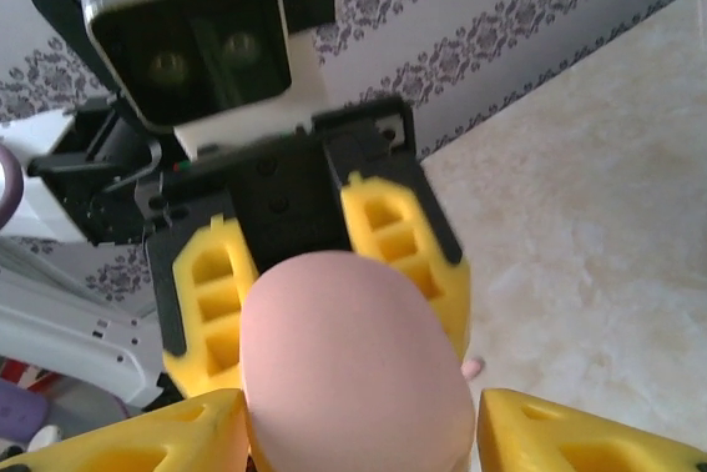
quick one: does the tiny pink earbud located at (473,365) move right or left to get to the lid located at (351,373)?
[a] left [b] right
[a]
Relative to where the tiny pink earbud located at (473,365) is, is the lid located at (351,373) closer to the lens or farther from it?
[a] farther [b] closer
[b]
